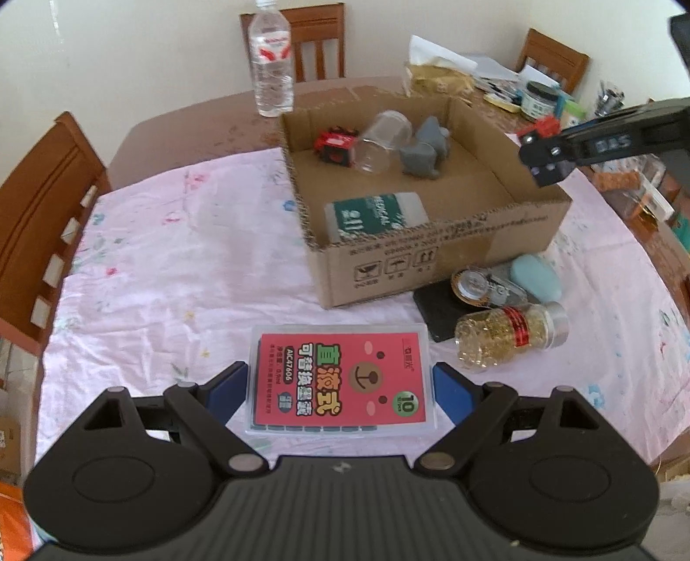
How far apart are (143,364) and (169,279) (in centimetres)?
8.9

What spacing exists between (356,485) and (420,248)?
20.2 centimetres

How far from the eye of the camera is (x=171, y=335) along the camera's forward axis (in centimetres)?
25.0

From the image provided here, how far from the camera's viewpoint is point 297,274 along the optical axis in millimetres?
291

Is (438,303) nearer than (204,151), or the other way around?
(438,303)

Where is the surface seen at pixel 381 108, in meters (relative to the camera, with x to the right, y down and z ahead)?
(0.048, -0.225, 0.382)

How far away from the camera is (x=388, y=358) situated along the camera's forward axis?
142 mm

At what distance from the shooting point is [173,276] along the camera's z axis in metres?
0.288

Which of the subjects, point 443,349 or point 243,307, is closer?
point 443,349

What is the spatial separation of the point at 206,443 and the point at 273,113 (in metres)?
0.543

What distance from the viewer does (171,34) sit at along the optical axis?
81.0 centimetres

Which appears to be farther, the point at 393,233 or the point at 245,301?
the point at 245,301

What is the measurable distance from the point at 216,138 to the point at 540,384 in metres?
0.539

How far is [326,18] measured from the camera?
0.907m

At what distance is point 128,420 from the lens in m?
0.066

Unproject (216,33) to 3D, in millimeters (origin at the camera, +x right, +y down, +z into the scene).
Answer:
(-466, -915, 872)

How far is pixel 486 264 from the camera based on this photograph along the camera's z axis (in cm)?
28.2

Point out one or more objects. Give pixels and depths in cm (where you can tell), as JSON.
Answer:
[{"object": "pink flowered cloth", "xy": [179, 258], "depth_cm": 30.1}, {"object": "round metal lid", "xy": [472, 287], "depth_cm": 25.9}, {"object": "small red toy car", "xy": [337, 144], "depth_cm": 35.5}, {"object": "clear plastic jar", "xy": [383, 140]}, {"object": "green label", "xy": [376, 217], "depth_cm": 25.7}, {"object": "open cardboard box", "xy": [433, 258], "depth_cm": 25.1}]
